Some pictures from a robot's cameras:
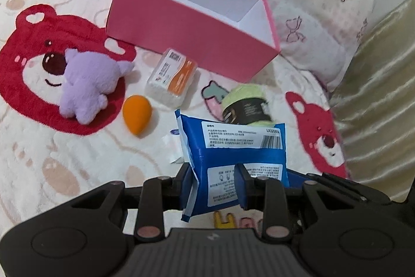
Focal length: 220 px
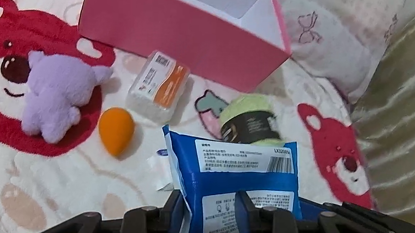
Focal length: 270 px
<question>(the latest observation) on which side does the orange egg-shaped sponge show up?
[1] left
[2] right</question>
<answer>[1]</answer>
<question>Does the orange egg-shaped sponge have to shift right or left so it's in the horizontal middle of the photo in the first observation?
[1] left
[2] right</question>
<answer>[2]</answer>
